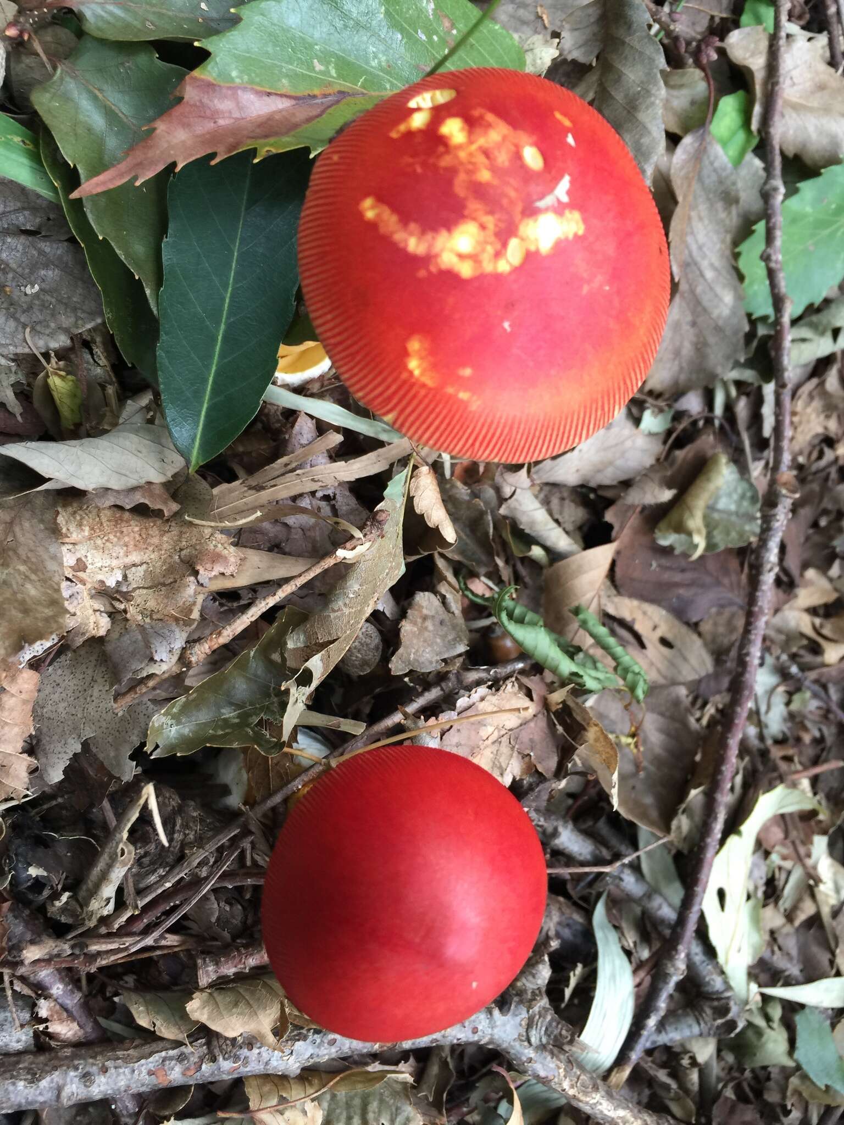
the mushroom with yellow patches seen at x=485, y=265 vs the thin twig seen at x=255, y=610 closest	the mushroom with yellow patches
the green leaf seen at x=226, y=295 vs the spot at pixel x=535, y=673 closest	the green leaf seen at x=226, y=295
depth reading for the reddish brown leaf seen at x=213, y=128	257 mm
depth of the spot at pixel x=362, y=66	277 mm
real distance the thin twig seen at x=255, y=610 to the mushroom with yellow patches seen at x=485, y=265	113 mm
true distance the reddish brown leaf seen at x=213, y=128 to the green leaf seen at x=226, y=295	41 mm
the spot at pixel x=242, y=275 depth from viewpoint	283 mm
